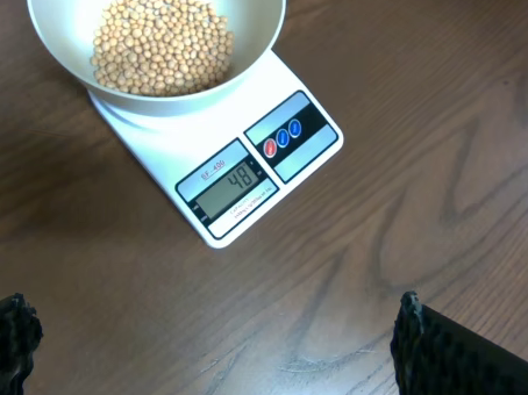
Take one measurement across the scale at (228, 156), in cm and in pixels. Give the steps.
Physical span ≈ 15.1 cm
Opposite edges: (152, 176), (286, 65)
Apparent span = √((286 - 152)² + (176 - 65)²) = 174 px
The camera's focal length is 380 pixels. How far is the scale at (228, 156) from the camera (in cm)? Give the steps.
Distance from the camera = focal length · physical span / apparent span = 380 · 15.1 / 174 = 33.0 cm
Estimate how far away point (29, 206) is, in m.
0.29
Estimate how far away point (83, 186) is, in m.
0.30
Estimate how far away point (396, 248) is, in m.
0.32
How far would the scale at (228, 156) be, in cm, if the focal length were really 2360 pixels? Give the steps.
Distance from the camera = focal length · physical span / apparent span = 2360 · 15.1 / 174 = 204.8 cm
